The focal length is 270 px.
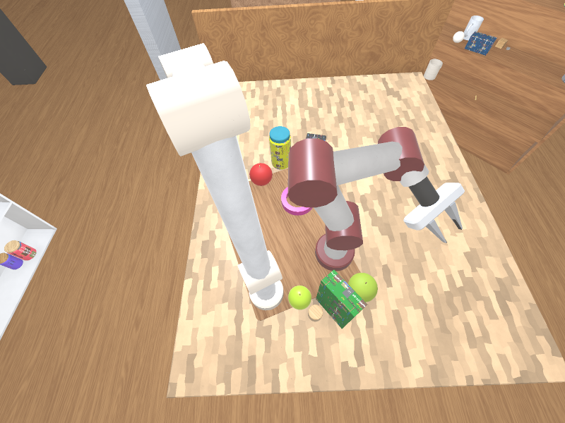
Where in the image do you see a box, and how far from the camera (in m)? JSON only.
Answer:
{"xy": [339, 299], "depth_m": 0.577}

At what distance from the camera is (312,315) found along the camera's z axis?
27.45 inches

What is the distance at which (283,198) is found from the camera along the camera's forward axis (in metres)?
0.888

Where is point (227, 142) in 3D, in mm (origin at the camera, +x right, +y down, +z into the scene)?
(-58, -72, 288)

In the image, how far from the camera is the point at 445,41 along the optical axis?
1619mm

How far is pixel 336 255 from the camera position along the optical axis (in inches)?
29.14

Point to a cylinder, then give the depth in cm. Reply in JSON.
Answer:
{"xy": [315, 313], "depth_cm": 70.0}

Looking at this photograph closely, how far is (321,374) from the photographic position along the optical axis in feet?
2.159

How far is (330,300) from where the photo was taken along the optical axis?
2.067ft

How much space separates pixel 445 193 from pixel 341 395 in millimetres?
1047

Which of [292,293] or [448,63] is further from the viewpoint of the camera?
[448,63]

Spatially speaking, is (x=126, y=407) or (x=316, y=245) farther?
(x=126, y=407)

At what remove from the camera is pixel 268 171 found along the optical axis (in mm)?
899

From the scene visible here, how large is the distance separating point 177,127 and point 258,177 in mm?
651

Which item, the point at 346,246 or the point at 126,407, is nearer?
the point at 346,246

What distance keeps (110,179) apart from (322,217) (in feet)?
6.118

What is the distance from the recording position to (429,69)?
183.7 centimetres

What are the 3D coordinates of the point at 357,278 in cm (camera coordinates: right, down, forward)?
(19.4, 17.2, 70.7)

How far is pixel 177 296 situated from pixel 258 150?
94.6cm

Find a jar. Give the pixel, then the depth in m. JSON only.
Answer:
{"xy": [280, 146], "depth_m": 0.877}
